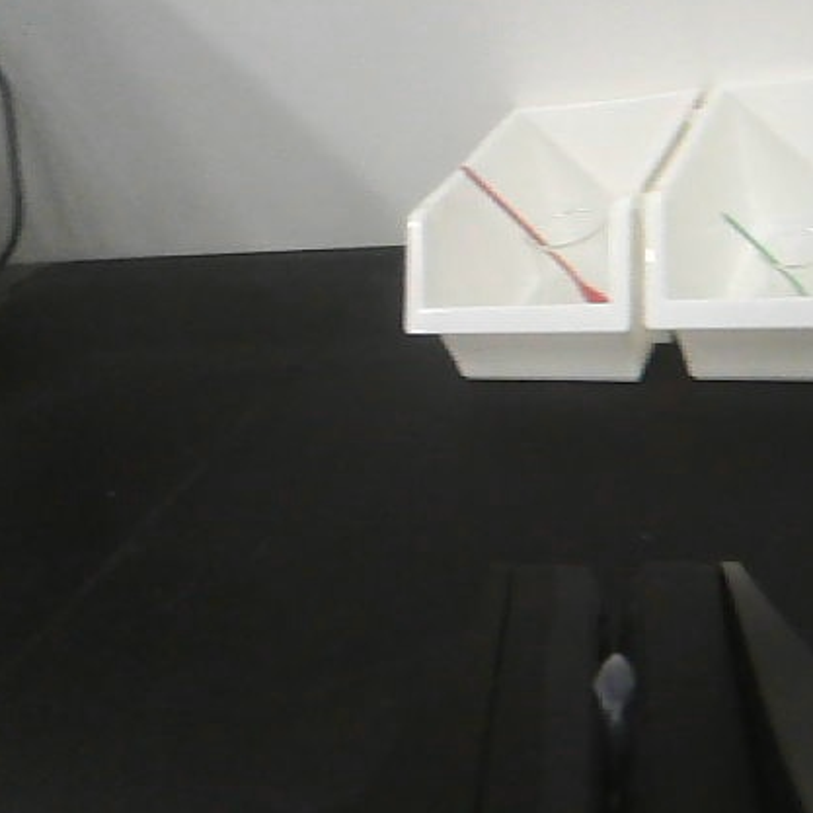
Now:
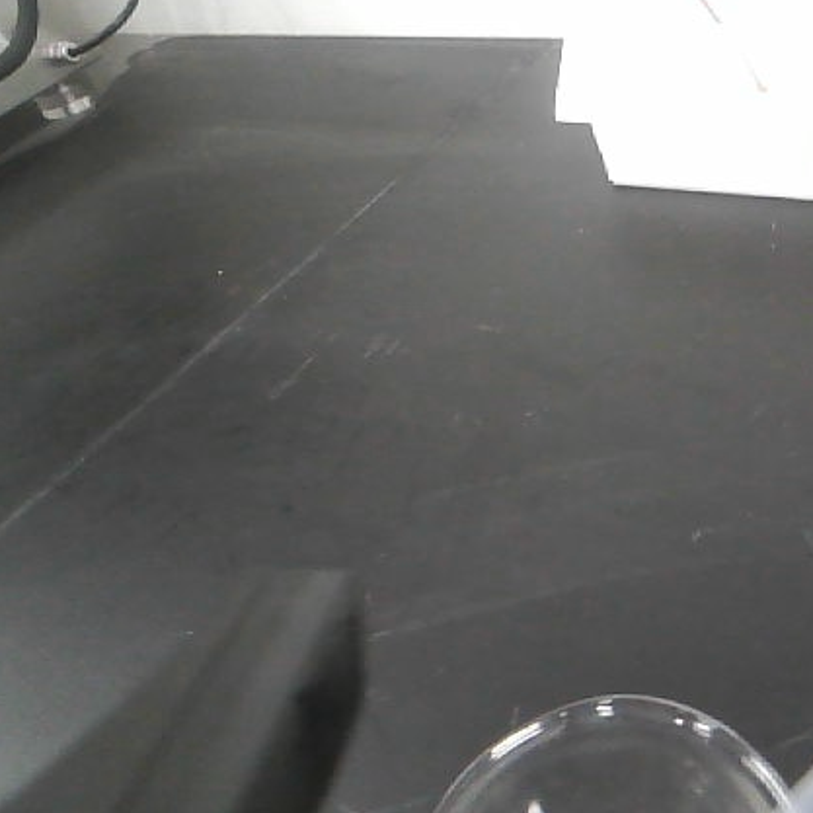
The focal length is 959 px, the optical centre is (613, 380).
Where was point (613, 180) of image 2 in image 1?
[465, 376]
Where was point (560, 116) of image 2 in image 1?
[411, 328]
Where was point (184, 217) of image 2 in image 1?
[72, 443]
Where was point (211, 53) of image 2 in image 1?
[89, 277]
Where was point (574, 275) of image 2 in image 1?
[437, 467]
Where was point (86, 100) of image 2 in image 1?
out of view
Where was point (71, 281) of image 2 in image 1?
out of view
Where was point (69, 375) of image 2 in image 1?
out of view
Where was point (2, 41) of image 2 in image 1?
out of view
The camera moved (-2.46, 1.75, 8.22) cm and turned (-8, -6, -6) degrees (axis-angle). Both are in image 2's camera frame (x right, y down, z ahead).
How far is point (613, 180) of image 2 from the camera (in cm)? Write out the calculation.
Same point in image 1: (465, 376)
Lens distortion: small
Corrected for the turn = (465, 376) rotated by (8, 6, 6) degrees = (574, 232)
Parallax in y = 232 - 180 = 52 px
Pixels from centre = 232 - 380 = -148 px
Depth = (focal length × move down - pixels from centre × move ahead) / parallax = (959 × 1.75 - (-148) × 8.22) / 52 = (1678.25 - (-1216.56)) / 52 = 2894.81 / 52 = 55.7 cm
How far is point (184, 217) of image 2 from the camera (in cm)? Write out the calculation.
Same point in image 1: (72, 443)
Lens distortion: small
Corrected for the turn = (72, 443) rotated by (8, 6, 6) degrees = (199, 260)
Parallax in y = 260 - 217 = 43 px
Pixels from centre = 260 - 380 = -120 px
Depth = (focal length × move down - pixels from centre × move ahead) / parallax = (959 × 1.75 - (-120) × 8.22) / 43 = (1678.25 - (-986.4)) / 43 = 2664.65 / 43 = 62.0 cm
